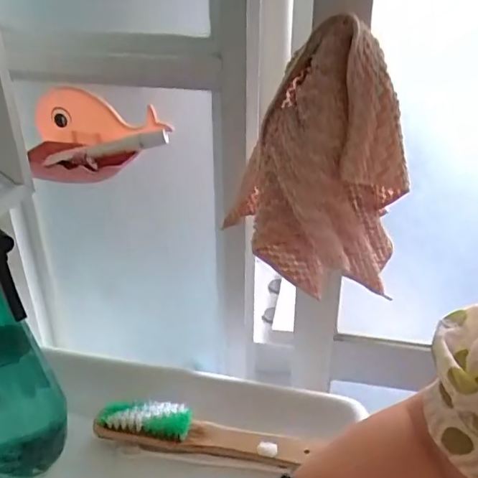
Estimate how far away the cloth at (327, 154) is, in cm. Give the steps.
Edge pixels: (354, 15), (302, 291)
True size across the line of sight ≈ 25.8 cm
Size in pixels = √((354 − 302)² + (291 − 15)²) = 281 px
Focal length ≈ 510 px
Distance = focal length × true size ÷ size in pixels = 510 × 25.8 ÷ 281 = 46.8 cm
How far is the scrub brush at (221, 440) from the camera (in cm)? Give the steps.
Edge pixels: (97, 416), (311, 454)
True size across the line of sight ≈ 22.6 cm
Size in pixels = √((311 − 97)² + (454 − 416)²) = 217 px
Distance = focal length × true size ÷ size in pixels = 510 × 22.6 ÷ 217 = 53.1 cm
